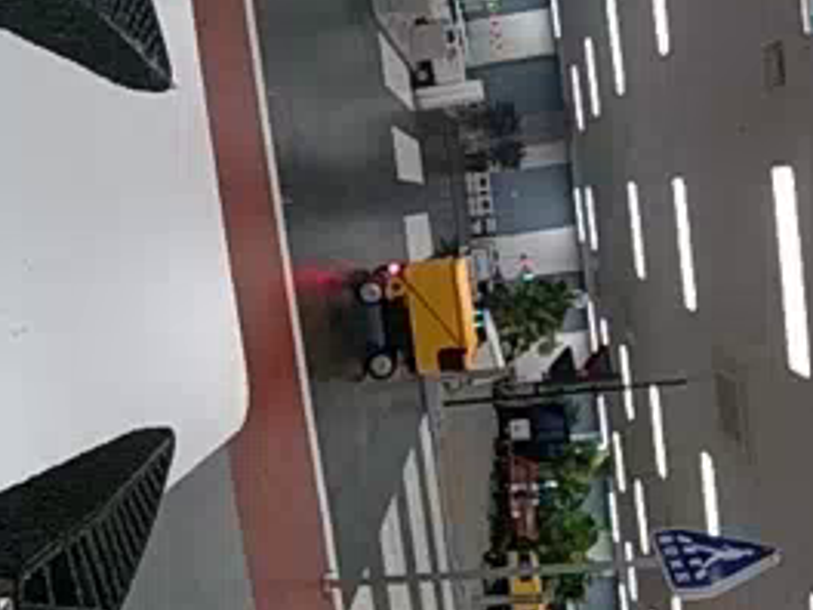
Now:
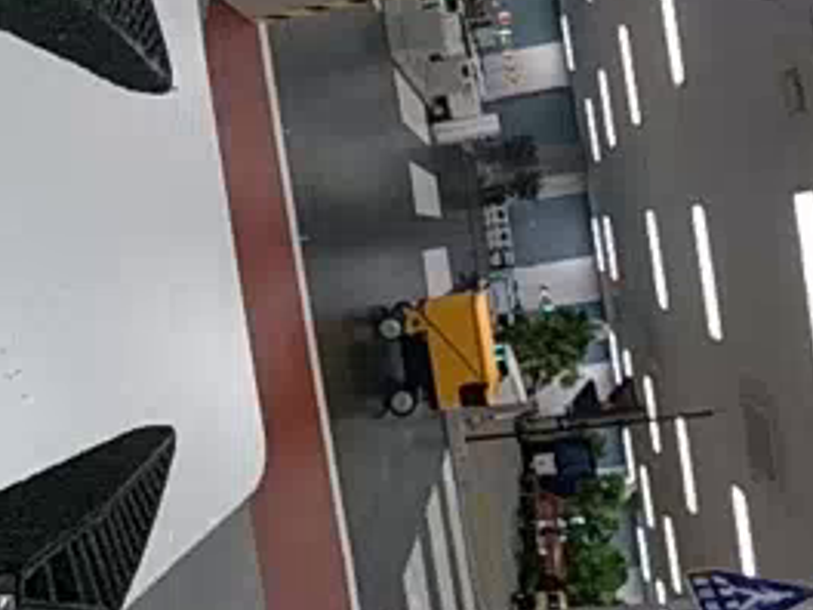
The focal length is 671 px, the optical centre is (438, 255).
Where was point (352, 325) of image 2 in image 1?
[332, 288]
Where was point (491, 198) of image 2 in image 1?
[473, 165]
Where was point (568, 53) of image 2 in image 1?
[555, 20]
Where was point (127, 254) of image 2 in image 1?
[117, 201]
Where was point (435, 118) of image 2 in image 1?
[419, 83]
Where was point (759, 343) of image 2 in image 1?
[732, 315]
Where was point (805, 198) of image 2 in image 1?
[782, 174]
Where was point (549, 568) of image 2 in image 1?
[522, 530]
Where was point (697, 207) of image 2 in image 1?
[677, 180]
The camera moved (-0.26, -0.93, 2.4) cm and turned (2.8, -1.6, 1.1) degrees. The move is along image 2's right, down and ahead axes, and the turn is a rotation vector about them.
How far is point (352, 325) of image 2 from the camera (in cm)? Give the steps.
Match in image 1: (332, 288)
Lens distortion: small
Corrected for the turn = (332, 288) rotated by (-2.8, 1.6, -1.1) degrees = (352, 323)
Parallax in y = 323 - 325 = -2 px, too small to triangulate
Depth: about 409.7 cm
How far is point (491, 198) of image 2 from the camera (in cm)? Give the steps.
Match in image 1: (473, 165)
Lens distortion: small
Corrected for the turn = (473, 165) rotated by (-2.8, 1.6, -1.1) degrees = (490, 197)
Parallax in x = 490 - 491 = -1 px, too small to triangulate
Depth: about 1177.4 cm
